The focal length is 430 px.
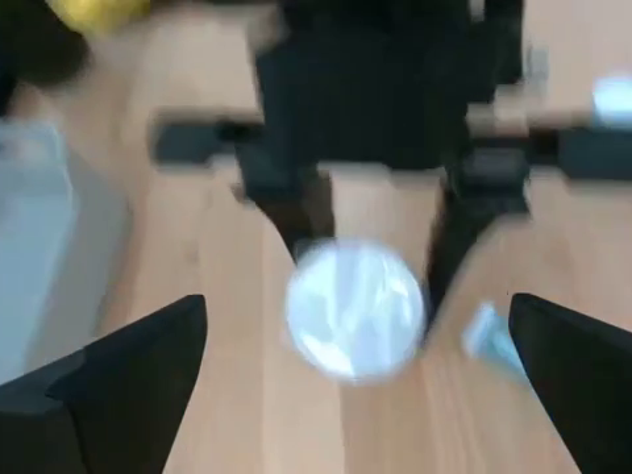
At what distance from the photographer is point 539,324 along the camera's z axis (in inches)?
3.67

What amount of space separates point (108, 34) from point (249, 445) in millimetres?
401

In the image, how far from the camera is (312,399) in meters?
0.246

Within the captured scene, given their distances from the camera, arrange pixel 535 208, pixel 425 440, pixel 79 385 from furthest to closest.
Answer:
pixel 535 208 > pixel 425 440 > pixel 79 385

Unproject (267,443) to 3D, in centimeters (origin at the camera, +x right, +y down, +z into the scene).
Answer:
(-2.7, 11.8, 24.1)

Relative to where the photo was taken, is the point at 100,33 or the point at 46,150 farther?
the point at 100,33

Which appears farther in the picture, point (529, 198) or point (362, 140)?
point (529, 198)

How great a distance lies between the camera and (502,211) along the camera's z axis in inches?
5.54

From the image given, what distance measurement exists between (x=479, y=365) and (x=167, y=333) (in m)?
0.198

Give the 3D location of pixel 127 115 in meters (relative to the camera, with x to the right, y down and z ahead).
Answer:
(-0.163, -0.105, 0.371)

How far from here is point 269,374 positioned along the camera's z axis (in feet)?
0.842

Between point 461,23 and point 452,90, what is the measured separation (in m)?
0.013

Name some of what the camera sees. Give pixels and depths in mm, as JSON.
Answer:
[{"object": "white cap", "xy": [356, 314], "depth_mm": 138}]

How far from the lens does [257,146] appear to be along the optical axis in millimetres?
164

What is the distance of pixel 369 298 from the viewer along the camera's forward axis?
5.45 inches

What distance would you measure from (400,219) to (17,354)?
0.919 ft

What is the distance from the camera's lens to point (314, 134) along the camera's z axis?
106mm

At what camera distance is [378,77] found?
93 millimetres
